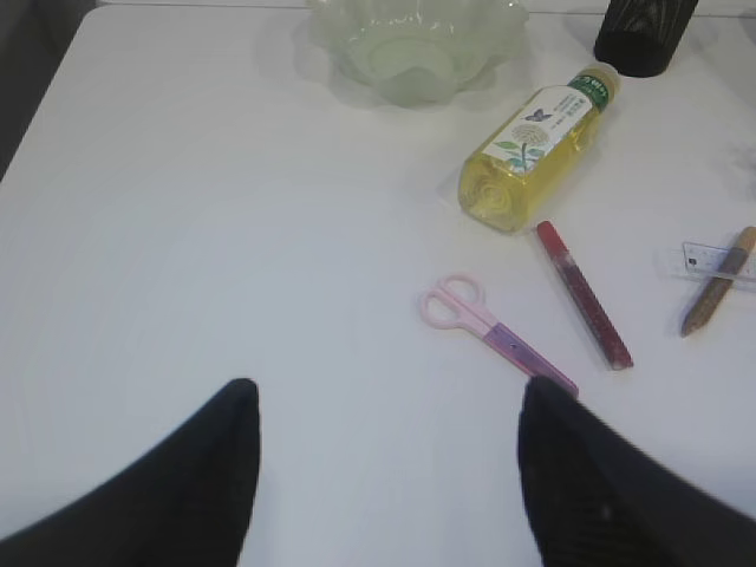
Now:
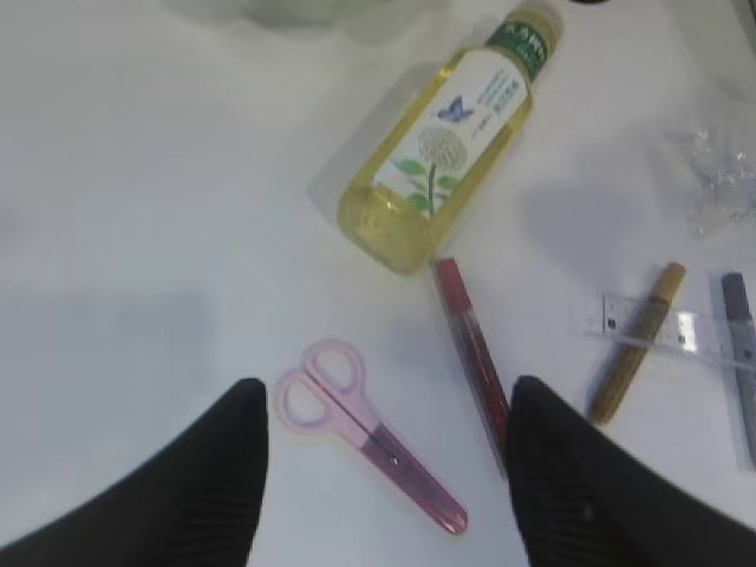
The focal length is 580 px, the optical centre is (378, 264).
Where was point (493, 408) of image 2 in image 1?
[592, 315]
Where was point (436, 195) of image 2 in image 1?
[528, 159]
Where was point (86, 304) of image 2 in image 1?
[295, 249]
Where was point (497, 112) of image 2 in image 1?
[570, 115]
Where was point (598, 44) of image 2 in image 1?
[657, 99]
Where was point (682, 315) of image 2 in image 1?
out of view
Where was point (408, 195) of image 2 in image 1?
[506, 159]
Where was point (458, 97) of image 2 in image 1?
[539, 109]
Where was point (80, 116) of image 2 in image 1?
[293, 154]
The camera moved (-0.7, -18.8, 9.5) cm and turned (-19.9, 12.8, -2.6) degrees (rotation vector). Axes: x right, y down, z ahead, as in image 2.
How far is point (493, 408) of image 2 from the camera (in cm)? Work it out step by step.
In image 1: (592, 315)
Lens distortion: small
With the camera's turn undone = (592, 315) rotated by (19.9, -12.8, 2.6) degrees = (459, 119)
Shift in y = 119 - 408 = -289 px
Pixels from centre = 119 - 264 = -145 px
Depth = (focal length · move down - pixels from centre · move ahead) / shift = (580 · (-18.8) - (-145) · 9.5) / (-289) = (-10904 - (-1377.5)) / (-289) = -9526.5 / (-289) = 33.0 cm
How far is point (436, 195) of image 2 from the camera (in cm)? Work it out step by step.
In image 1: (528, 159)
Lens distortion: small
With the camera's turn undone = (528, 159) rotated by (19.9, -12.8, 2.6) degrees = (415, -60)
Shift in y = -60 - 195 = -255 px
Pixels from centre = -60 - 264 = -324 px
Depth = (focal length · move down - pixels from centre · move ahead) / shift = (580 · (-18.8) - (-324) · 9.5) / (-255) = (-10904 - (-3078)) / (-255) = -7826 / (-255) = 30.7 cm
